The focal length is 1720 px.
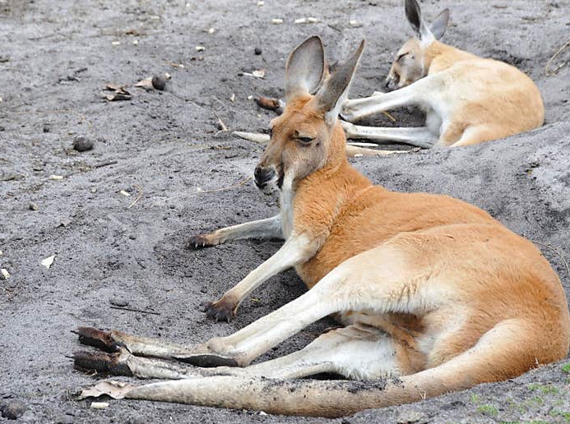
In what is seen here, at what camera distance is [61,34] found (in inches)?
670

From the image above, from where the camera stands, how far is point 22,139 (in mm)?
13208

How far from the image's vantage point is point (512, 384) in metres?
6.39

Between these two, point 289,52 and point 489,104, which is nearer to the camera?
point 489,104

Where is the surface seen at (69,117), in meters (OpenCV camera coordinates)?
(-1.75, -0.77, 14.00)

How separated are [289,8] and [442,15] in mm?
2174

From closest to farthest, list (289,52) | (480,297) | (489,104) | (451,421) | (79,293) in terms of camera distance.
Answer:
(451,421) < (480,297) < (79,293) < (489,104) < (289,52)

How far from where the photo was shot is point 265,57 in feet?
55.0

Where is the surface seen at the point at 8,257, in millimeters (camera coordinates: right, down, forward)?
(-1512, 250, 9428)

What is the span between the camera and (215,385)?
6660 mm

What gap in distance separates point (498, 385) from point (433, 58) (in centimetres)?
1034

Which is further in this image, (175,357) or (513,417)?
(175,357)

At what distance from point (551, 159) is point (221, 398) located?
502cm

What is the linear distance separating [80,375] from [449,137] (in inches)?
296

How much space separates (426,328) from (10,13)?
11.3 m

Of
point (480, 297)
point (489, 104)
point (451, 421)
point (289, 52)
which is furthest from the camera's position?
point (289, 52)

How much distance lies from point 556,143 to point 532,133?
829 mm

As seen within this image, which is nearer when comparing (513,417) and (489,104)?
(513,417)

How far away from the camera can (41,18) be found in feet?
58.2

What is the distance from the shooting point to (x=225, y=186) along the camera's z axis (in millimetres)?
11665

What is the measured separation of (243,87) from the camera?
15715mm

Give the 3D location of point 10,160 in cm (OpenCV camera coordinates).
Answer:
(-200, -37, 1255)

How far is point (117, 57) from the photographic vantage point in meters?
16.0
